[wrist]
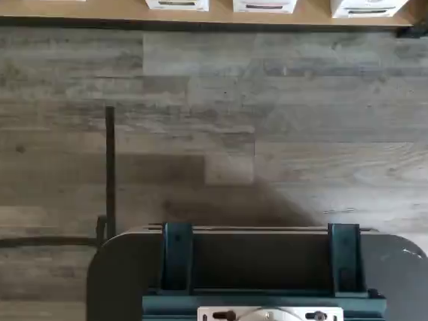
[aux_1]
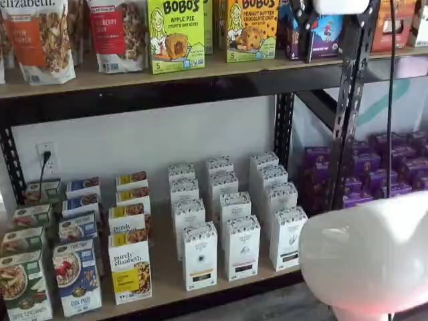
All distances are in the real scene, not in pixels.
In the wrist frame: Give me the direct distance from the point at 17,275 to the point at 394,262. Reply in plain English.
Approximately 79.1 cm.
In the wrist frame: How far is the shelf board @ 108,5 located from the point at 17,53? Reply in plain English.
Estimated: 24.5 cm.
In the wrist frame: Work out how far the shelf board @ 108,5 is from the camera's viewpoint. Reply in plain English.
Roughly 93.6 cm from the viewpoint.
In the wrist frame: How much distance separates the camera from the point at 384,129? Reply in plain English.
Estimated at 97.4 cm.
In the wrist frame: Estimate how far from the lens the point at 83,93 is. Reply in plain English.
Close to 101.2 cm.
